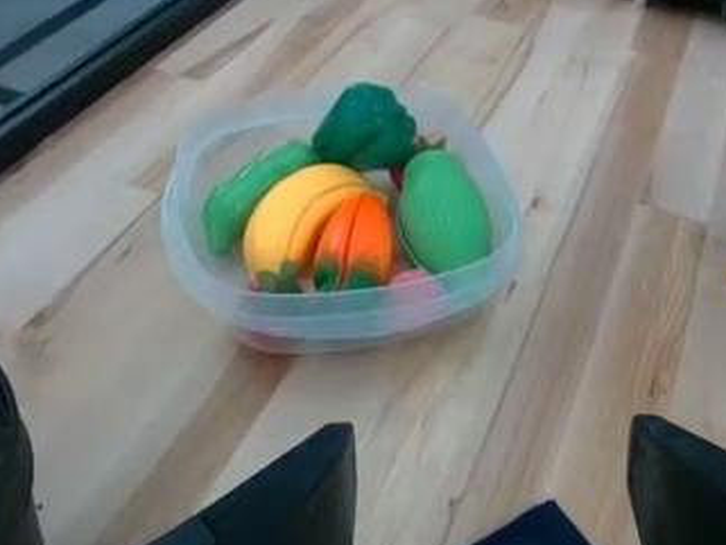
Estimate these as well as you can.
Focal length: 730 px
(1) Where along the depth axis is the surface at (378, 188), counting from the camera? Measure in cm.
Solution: Around 41.8 cm.
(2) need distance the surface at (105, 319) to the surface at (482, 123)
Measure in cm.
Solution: That's roughly 28.0 cm.
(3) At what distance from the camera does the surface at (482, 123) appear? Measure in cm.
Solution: Roughly 50.9 cm.
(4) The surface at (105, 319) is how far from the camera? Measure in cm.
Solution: Depth: 37.7 cm.
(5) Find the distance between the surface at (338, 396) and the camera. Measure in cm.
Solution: Estimated at 34.3 cm.
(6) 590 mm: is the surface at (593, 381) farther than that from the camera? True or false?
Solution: false
